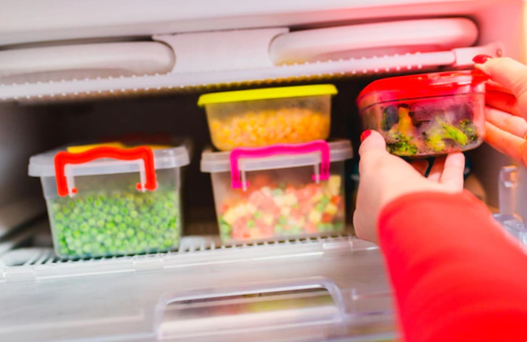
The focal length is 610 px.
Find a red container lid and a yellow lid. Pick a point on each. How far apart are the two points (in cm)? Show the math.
Red container lid: pixel (420, 87), depth ≈ 54.0 cm
Yellow lid: pixel (267, 94), depth ≈ 59.3 cm
Offset in the image plane ≈ 13.5 cm
Depth offset = 59.3 - 54.0 = 5.3 cm
Straight-line distance = √(offset in the image plane² + depth offset²) = √(13.5² + 5.3²) = 14.5 cm
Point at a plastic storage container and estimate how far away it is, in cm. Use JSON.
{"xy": [113, 198], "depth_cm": 61.1}
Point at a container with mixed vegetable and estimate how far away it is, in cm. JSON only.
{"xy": [427, 112], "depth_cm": 54.8}
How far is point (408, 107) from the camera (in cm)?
55.1
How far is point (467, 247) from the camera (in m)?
0.365
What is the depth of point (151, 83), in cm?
56.0
